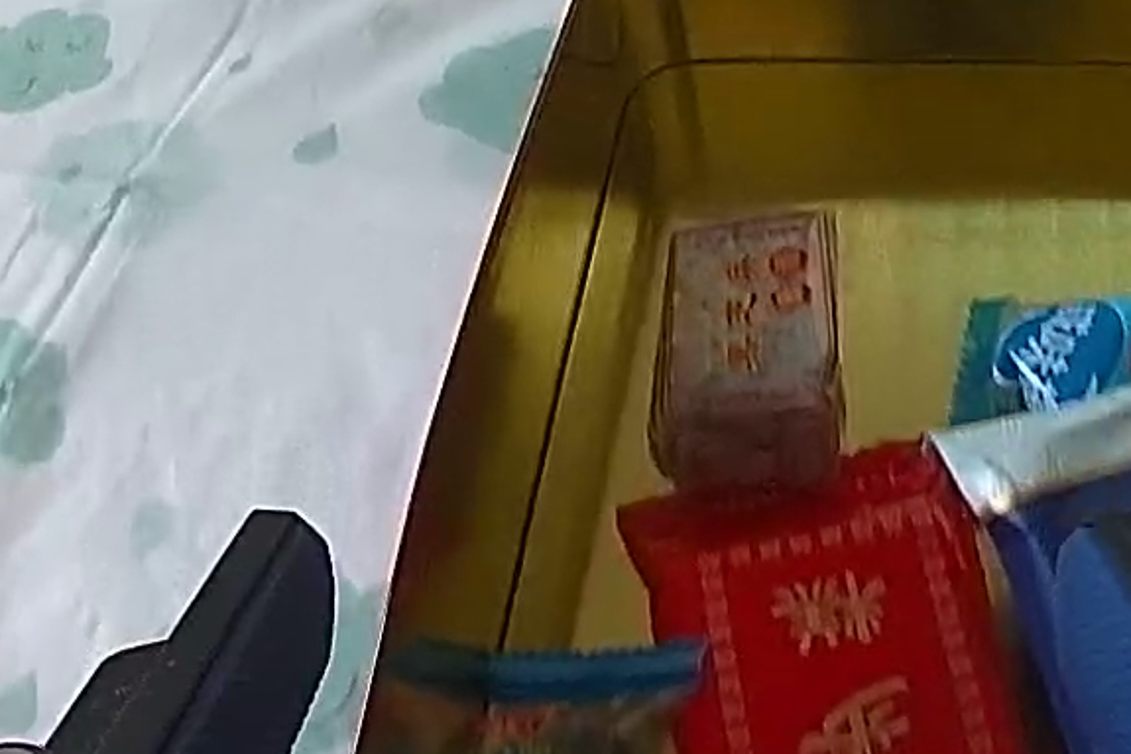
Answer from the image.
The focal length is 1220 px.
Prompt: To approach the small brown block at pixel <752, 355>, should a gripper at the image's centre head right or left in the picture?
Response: Right

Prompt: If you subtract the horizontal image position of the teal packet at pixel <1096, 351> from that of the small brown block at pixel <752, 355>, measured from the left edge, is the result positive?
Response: No

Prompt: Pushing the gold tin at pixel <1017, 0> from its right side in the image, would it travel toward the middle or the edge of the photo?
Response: The middle

